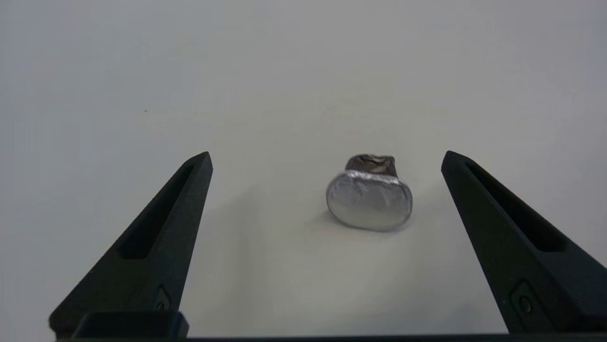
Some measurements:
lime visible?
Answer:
no
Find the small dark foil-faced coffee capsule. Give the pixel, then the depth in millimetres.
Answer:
[370, 200], 127 millimetres
